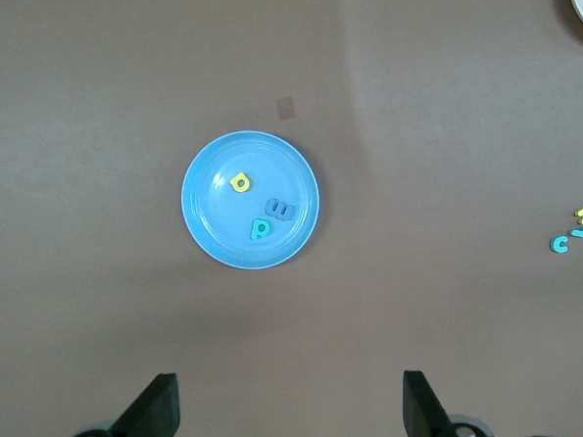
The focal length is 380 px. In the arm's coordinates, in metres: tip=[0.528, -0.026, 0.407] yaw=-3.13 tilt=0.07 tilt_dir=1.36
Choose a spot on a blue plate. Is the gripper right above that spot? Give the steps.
Blue plate: pixel (249, 196)
Going straight down, the gripper lands at: (314, 234)
Error right in the image ~ -0.094 m
Error up in the image ~ 0.058 m
Image right, in the arm's axes = (cos(yaw), sin(yaw)) = (cos(-3.13), sin(-3.13)) = (-1.000, -0.012)
Image up, in the arm's axes = (-sin(yaw), cos(yaw)) = (0.012, -1.000)
Move = error right * image right + error up * image up = -0.094 * (-1.000, -0.012) + 0.058 * (0.012, -1.000) = (0.095, -0.057) m
Goal = tip + move = (0.528, -0.026) + (0.095, -0.057) = (0.623, -0.083) m
Length of the move = sqrt(0.095**2 + (-0.057)**2) = 0.111 m
Lined up (within 0.02 m)? 0.111 >= 0.02, so no
